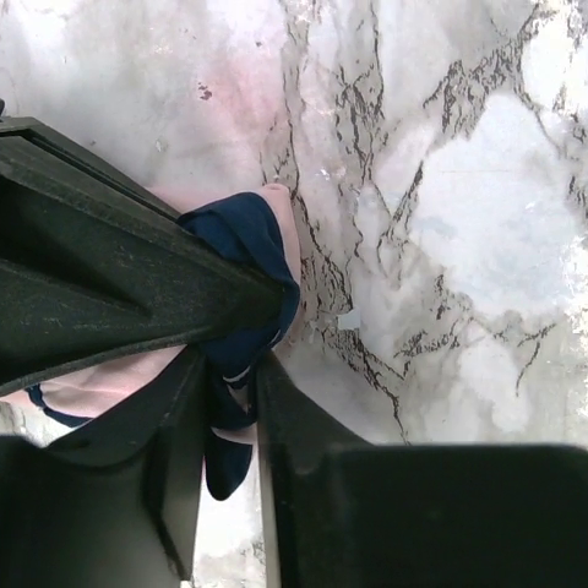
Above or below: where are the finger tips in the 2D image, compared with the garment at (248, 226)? below
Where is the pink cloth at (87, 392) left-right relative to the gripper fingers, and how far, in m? 0.046 m to the left
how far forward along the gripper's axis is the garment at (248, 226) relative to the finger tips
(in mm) 13 mm
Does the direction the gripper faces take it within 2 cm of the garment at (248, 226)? no
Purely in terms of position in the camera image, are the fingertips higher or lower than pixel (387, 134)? lower
